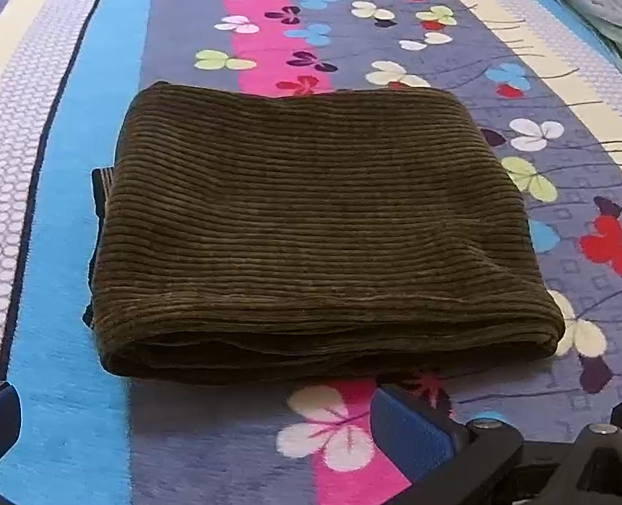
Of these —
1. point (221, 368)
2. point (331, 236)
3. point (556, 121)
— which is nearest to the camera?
point (221, 368)

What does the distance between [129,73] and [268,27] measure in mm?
210

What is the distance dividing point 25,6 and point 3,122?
16.15 inches

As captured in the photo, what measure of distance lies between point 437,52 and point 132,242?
20.95 inches

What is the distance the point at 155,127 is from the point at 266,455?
0.25 metres

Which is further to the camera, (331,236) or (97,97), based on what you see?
(97,97)

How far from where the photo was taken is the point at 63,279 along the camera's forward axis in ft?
1.30

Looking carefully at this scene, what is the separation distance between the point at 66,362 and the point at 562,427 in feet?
1.19

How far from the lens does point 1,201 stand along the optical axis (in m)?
0.45

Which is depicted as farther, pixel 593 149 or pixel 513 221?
pixel 593 149

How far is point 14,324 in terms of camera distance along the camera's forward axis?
1.198ft

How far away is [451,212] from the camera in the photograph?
16.22 inches

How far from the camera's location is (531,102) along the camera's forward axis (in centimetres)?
61.4

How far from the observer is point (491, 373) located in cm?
36.9

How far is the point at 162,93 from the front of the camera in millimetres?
403

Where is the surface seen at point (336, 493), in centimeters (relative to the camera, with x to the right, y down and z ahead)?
(2.1, 14.9, 31.3)

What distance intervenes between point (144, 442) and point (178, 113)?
0.24 m

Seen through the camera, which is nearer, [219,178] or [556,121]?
[219,178]

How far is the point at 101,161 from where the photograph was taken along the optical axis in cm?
49.5

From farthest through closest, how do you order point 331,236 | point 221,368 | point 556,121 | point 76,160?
point 556,121 → point 76,160 → point 331,236 → point 221,368

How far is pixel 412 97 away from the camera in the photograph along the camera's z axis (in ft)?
1.52

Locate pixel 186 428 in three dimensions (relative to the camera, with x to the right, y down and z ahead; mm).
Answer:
(-78, 115, 329)

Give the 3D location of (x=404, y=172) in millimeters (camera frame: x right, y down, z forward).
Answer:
(76, -64, 427)
